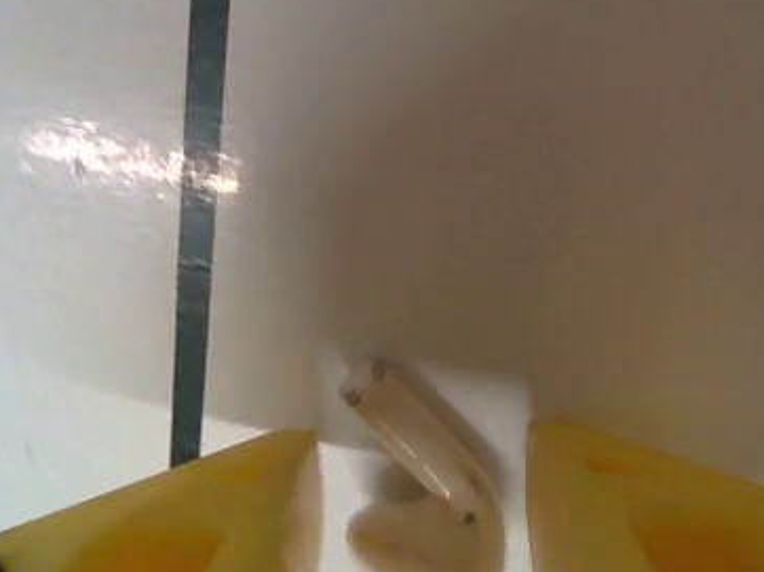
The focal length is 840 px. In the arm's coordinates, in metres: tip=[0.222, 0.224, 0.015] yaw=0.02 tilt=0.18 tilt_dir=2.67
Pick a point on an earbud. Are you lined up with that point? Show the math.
Earbud: at (433, 549)
Spot straight below the gripper: (423, 457)
Offset right in the image: about 0.001 m
Offset up in the image: about -0.009 m
Image right, in the arm's axes = (cos(yaw), sin(yaw)) = (cos(0.02), sin(0.02)) = (1.000, 0.020)
Image up, in the arm's axes = (-sin(yaw), cos(yaw)) = (-0.020, 1.000)
Move = offset right * image right + offset up * image up = 0.001 * (1.000, 0.020) + (-0.009) * (-0.020, 1.000) = (0.001, -0.009) m
Target = tip + move = (0.222, 0.224) + (0.001, -0.009) = (0.223, 0.215) m
Length of the move = sqrt(0.001^2 + (-0.009)^2) = 0.009 m
Lined up (within 0.02 m)? 0.009 < 0.02, so yes
